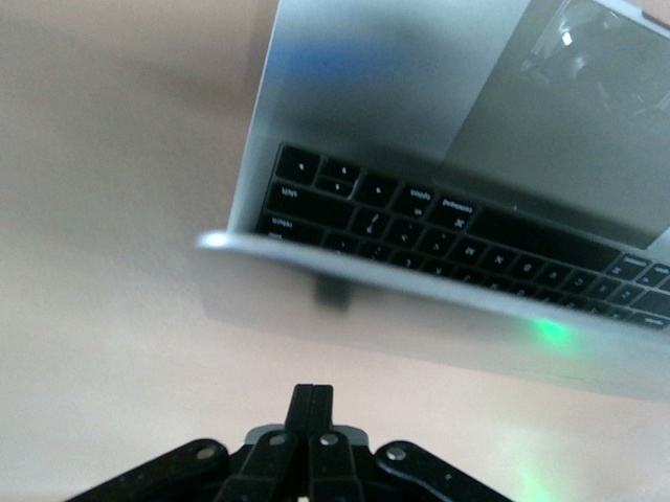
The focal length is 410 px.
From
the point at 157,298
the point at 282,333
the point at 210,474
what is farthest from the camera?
the point at 282,333

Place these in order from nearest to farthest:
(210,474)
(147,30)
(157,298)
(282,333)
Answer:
(210,474)
(147,30)
(157,298)
(282,333)

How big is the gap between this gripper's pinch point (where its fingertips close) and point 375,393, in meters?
0.151

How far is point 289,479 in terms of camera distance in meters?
0.107

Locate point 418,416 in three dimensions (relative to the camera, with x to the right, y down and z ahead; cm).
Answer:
(6.5, 13.1, 32.9)

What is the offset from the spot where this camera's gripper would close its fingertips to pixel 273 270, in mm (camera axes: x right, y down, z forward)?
(-25, -54, 57)

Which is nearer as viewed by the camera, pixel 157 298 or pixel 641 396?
pixel 157 298

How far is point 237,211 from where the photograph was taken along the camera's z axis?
0.194 metres

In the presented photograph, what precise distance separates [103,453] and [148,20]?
1.155 ft

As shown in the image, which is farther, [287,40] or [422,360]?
[422,360]

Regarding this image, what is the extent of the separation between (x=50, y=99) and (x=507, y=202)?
205 mm

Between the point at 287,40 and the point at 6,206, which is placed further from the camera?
the point at 6,206

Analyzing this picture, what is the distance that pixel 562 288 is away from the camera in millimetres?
239

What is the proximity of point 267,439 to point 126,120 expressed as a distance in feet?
0.457

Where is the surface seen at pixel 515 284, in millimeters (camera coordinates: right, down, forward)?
(103, 17, 235)

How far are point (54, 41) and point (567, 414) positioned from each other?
0.413m

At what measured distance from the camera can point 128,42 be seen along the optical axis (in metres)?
0.150

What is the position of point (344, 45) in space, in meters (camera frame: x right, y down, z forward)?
(0.002, -0.079, 0.151)

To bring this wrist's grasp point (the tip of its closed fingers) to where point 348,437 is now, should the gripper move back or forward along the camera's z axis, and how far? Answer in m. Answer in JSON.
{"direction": "back", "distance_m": 0.033}

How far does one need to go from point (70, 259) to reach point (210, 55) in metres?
0.136

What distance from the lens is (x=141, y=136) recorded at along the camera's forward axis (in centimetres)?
17.3

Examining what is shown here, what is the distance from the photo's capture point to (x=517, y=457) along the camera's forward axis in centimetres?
38.7

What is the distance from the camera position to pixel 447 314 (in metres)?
0.249

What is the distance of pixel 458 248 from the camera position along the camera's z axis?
0.215m

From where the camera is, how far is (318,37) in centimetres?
14.9

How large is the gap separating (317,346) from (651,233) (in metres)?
0.201

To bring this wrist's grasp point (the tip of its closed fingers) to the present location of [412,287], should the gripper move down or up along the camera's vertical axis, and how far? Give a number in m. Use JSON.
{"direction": "up", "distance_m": 0.044}
